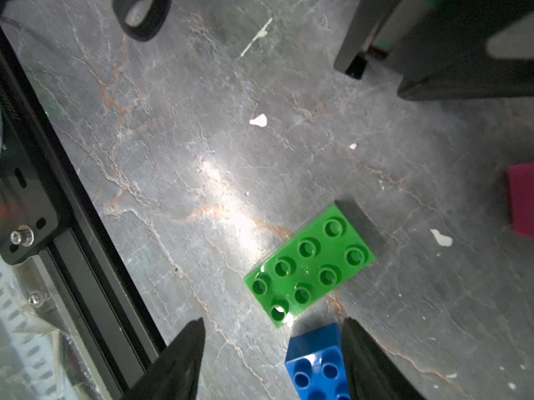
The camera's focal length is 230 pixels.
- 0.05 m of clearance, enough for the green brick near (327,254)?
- Yes
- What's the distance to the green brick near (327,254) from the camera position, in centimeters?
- Approximately 12 cm
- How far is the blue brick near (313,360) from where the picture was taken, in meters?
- Approximately 0.12 m
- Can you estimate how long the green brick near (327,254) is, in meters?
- Approximately 0.06 m
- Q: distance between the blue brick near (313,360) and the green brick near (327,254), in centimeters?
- Approximately 6 cm
